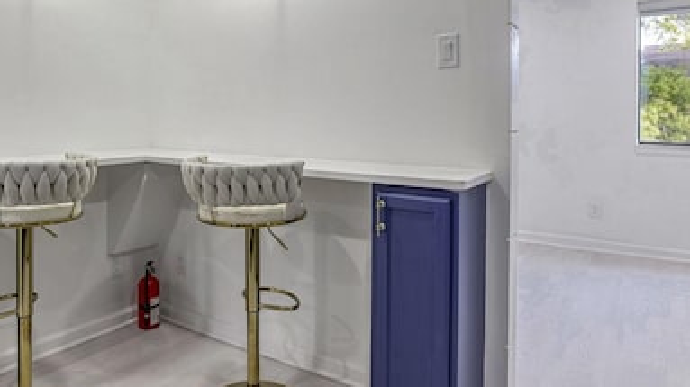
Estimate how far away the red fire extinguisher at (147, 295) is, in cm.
300.2
